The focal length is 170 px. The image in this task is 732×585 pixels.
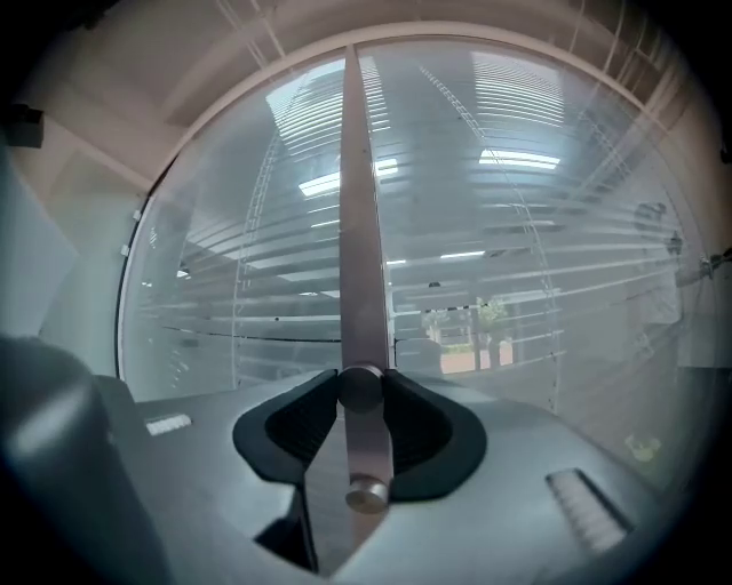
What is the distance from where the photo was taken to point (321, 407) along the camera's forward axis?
0.08 meters

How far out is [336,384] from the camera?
3.79 inches

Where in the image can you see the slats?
[516,264]

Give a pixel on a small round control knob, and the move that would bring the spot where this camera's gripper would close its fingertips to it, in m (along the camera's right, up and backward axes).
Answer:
(359,389), offset (0.004, -0.009, 0.010)

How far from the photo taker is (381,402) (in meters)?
0.10

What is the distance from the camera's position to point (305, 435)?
0.217ft

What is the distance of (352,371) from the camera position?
0.320 ft
